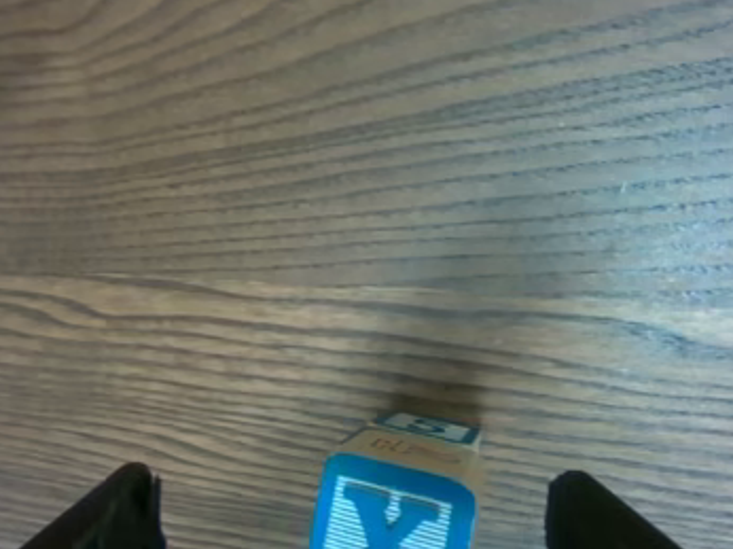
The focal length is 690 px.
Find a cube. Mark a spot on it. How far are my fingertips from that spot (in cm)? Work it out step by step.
Where the fingertips would meet: pixel (369, 506), depth ≈ 9.5 cm
Cube: pixel (403, 475), depth ≈ 12.8 cm
Forward = object depth − fingertip depth = 12.8 − 9.5 = 3.3 cm
Right of the fingertips ≈ 0.6 cm
Down from the fingertips ≈ 0.6 cm
Straight-line distance = √(forward² + right² + down²) = √(3.3² + 0.6² + 0.6²) = 3.4 cm
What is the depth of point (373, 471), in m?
0.129
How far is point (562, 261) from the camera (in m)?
0.212
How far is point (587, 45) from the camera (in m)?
0.217
